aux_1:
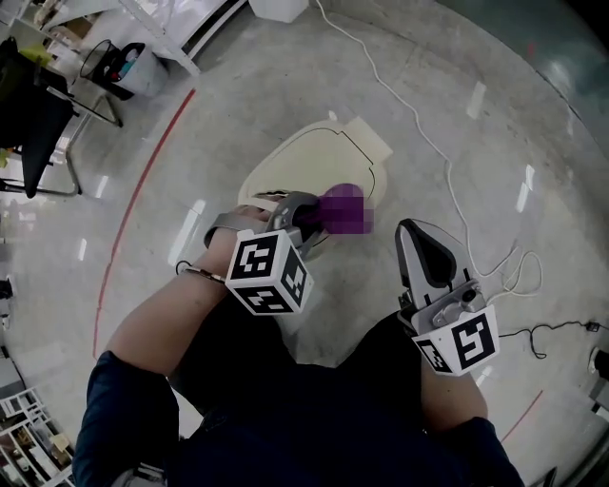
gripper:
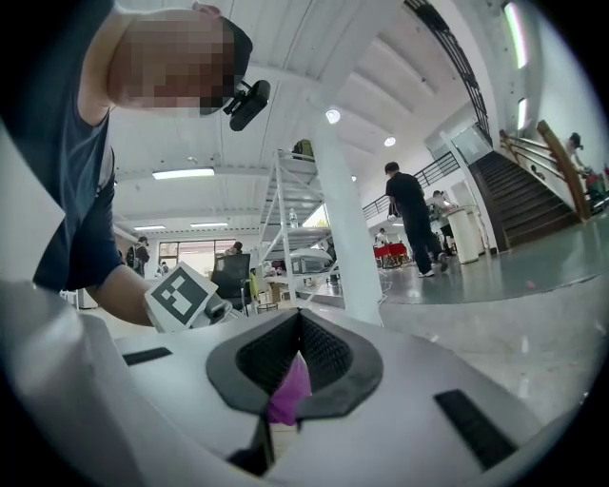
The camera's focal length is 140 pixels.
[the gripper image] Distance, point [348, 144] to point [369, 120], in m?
1.30m.
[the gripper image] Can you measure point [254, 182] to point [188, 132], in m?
1.81m.
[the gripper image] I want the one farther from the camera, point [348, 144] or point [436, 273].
Point [348, 144].
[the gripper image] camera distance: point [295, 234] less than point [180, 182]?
Yes.
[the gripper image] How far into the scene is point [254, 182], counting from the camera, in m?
3.22m.
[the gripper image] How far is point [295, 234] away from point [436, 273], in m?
1.80m.
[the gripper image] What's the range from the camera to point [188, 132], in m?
1.56m.
